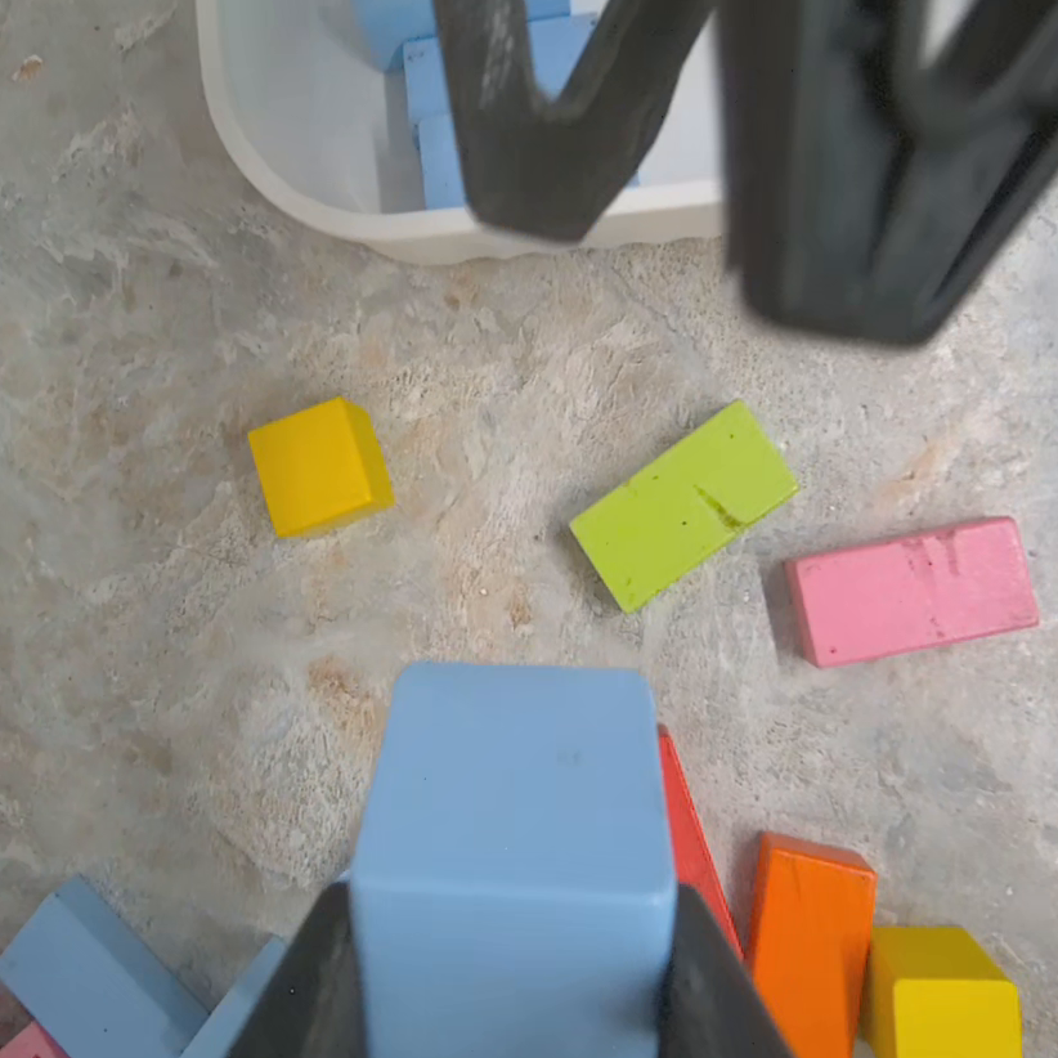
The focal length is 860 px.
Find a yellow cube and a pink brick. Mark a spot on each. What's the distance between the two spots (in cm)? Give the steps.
Yellow cube: at (319, 460), depth ~ 23.8 cm
Pink brick: at (937, 588), depth ~ 23.3 cm
Offset in the image plane ~ 17.1 cm
Depth offset = 23.8 - 23.3 = 0.5 cm
Distance = sqrt(offset in the image plane**2 + depth offset**2) = sqrt(17.1**2 + 0.5**2) = 17.1 cm
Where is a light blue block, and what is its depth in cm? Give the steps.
Pixel: (509, 861)
Edge pixels: (352, 892), (673, 905)
Apparent span = sqrt((673 - 352)**2 + (905 - 892)**2) = 321 px
Physical span ~ 2.9 cm
Distance from the camera = focal length * physical span / apparent span = 860 * 2.9 / 321 = 7.8 cm
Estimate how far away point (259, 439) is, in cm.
24.1
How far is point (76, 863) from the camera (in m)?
0.262
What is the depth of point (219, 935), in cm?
25.6
